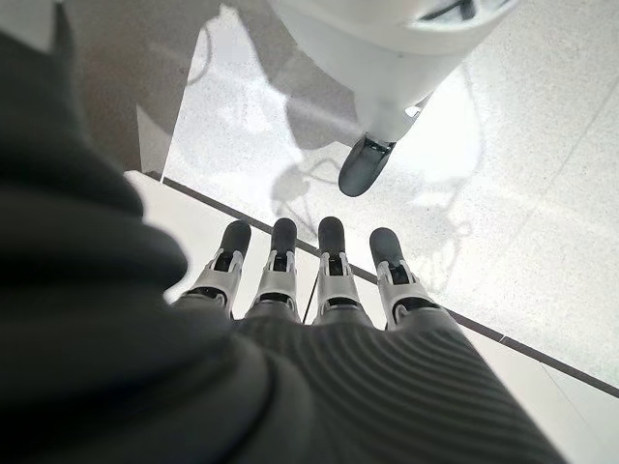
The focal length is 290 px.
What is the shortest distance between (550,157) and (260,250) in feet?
1.596

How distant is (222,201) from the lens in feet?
1.907

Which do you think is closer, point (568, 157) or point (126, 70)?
point (568, 157)

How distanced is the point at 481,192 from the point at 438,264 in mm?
141

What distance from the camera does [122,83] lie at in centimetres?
56.9

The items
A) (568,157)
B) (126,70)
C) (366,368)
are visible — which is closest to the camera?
(366,368)

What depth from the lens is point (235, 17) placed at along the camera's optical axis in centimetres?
50.1

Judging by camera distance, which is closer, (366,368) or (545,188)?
(366,368)

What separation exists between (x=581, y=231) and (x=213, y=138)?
0.664m

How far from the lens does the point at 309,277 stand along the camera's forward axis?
43.3 centimetres

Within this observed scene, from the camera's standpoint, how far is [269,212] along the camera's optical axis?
1.858 feet

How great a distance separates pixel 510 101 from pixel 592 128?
5.14 inches

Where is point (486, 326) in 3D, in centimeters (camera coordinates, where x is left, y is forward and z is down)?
(-37.3, 53.2, 16.9)

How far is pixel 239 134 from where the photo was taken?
1.799ft

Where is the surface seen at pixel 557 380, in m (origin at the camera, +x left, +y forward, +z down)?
(-0.400, 0.415, 0.214)

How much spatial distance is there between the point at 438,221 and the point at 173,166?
518mm

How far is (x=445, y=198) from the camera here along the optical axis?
505 millimetres

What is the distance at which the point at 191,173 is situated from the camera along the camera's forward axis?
0.584 metres

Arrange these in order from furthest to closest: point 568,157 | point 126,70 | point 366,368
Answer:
point 126,70 → point 568,157 → point 366,368

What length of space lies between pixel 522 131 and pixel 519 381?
1.223 ft

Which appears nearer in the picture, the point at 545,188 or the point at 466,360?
the point at 466,360

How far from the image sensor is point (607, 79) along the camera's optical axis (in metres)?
0.413

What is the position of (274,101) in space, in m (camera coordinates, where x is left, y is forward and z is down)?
(0.018, 0.520, -0.239)
